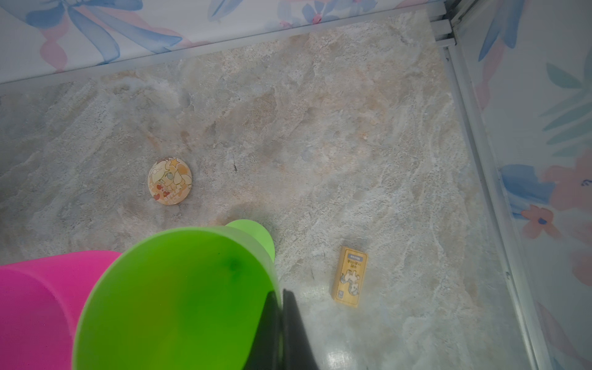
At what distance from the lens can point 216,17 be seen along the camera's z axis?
0.278 m

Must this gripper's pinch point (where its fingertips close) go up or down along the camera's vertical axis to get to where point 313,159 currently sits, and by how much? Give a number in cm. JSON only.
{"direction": "up", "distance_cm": 8.2}

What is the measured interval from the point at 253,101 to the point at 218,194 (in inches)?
4.98

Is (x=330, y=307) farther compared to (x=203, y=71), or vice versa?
(x=203, y=71)

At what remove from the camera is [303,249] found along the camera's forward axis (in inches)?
10.35

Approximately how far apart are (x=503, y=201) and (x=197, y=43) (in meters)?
0.504

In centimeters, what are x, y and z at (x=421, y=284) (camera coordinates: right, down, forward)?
(17.6, 11.6, 25.7)

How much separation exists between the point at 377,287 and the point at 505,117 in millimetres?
295

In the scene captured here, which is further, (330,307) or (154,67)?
(154,67)

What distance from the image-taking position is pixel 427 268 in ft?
0.850

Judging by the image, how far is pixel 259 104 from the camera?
11.13 inches

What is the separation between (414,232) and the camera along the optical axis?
0.264 m

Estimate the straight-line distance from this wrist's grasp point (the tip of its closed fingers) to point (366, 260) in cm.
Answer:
18.8

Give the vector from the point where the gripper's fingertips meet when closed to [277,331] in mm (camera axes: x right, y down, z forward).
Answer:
(0, -5, -25)

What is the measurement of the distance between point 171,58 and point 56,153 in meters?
0.195

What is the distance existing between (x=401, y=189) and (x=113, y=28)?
1.373 ft

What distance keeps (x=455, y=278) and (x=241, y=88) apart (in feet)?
1.177

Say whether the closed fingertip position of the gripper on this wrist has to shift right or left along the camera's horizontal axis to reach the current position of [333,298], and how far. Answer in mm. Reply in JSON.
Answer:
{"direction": "right", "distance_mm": 67}

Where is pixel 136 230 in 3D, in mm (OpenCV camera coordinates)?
(-184, 54, 266)

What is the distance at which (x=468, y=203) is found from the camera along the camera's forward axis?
0.267 metres

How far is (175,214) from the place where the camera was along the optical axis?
26.8 centimetres

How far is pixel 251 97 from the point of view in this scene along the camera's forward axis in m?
0.284

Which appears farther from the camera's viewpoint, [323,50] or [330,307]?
[323,50]

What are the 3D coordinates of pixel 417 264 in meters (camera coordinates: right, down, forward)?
(0.173, 0.093, 0.260)

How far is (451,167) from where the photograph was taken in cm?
27.2
